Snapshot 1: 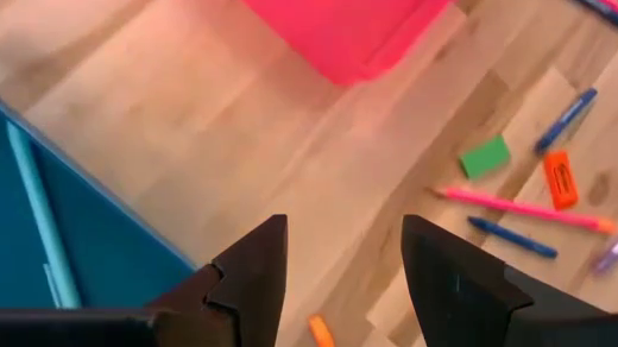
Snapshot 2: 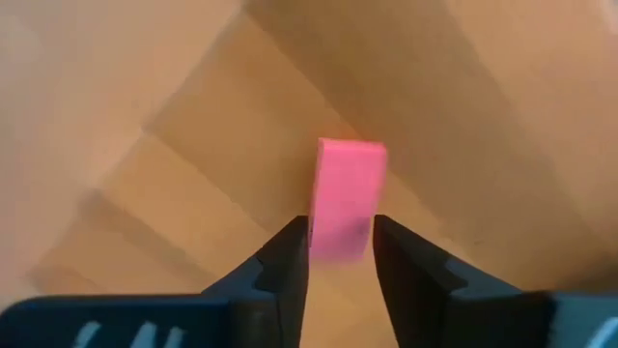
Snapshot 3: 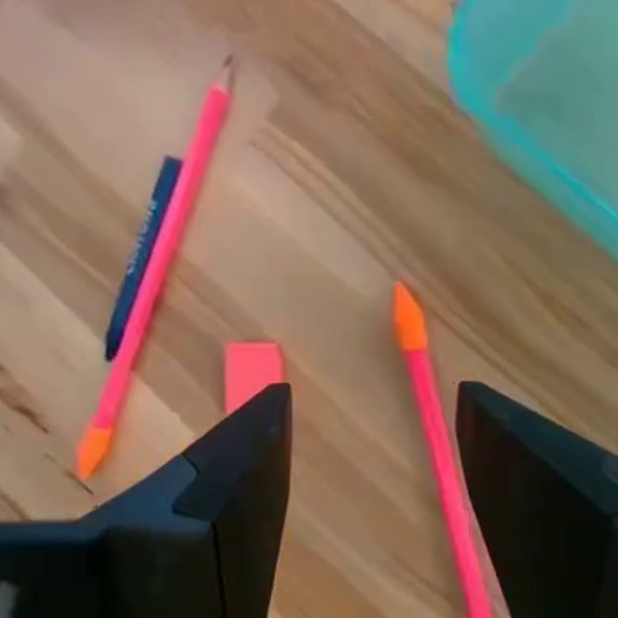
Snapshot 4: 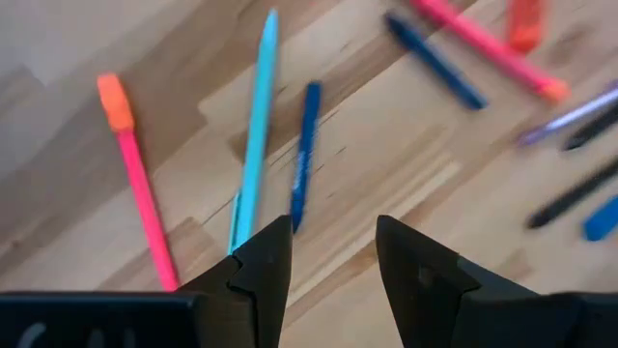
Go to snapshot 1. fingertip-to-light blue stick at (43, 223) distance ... 21.7cm
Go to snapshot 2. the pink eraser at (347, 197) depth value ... 10.4cm
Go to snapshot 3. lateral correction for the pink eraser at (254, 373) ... left
